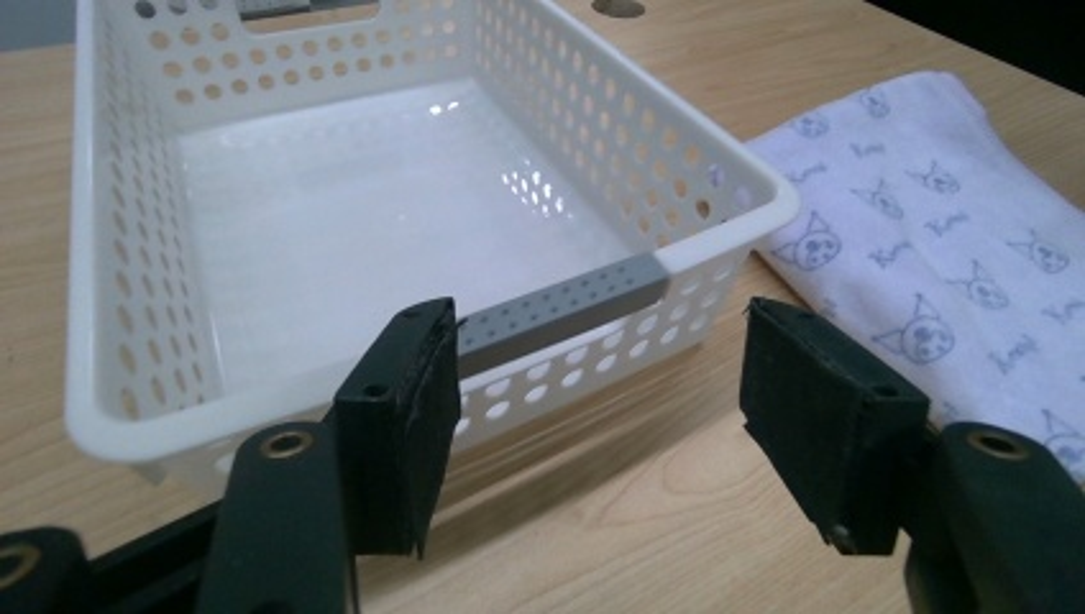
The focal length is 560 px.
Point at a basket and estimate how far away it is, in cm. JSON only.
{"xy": [336, 172], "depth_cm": 31.1}
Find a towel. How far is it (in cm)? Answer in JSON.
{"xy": [927, 249], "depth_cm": 25.9}
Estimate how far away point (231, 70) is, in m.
0.318
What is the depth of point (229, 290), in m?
0.250
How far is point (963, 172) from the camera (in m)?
0.301
